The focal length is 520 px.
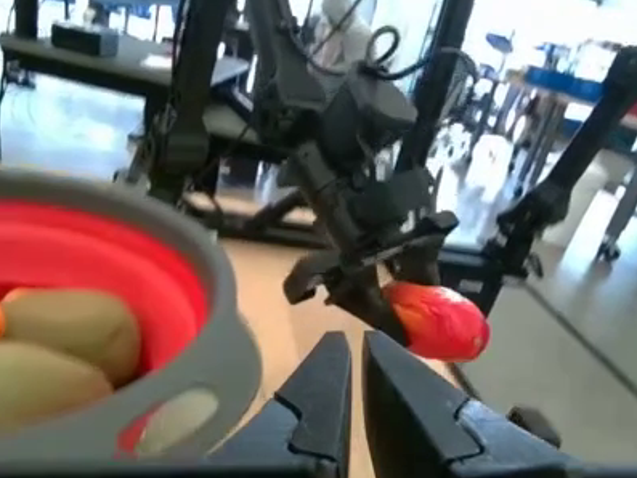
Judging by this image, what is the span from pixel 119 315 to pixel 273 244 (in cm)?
59.7

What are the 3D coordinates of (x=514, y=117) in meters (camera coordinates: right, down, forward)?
(1.804, -1.117, 4.881)

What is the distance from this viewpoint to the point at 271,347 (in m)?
0.580

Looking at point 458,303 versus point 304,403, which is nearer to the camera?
point 304,403

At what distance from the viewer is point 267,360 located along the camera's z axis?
1.828 feet

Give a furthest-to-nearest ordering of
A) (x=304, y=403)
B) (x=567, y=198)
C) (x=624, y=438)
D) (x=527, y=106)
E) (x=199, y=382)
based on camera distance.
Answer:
(x=527, y=106) > (x=624, y=438) > (x=567, y=198) > (x=199, y=382) > (x=304, y=403)

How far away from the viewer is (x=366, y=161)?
46.2 centimetres

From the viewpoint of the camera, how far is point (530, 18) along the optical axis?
16.940 feet

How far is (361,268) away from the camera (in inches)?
16.92

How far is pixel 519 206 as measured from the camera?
901mm

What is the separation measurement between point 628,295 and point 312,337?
3.409 m

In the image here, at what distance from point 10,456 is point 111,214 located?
175 mm

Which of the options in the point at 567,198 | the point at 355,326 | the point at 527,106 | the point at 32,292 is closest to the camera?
the point at 32,292

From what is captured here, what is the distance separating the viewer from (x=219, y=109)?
1270mm

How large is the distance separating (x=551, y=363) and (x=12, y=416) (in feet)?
8.486

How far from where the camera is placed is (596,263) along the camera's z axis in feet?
12.533

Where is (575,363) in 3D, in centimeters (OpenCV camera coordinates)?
(120.9, 58.7, 245.0)

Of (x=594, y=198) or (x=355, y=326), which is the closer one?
(x=355, y=326)

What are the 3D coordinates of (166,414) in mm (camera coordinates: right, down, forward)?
(-44, 50, 145)

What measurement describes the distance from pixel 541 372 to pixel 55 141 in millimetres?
3284

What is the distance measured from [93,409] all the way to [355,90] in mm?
361

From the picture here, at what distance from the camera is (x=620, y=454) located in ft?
6.238

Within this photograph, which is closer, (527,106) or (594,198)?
(594,198)
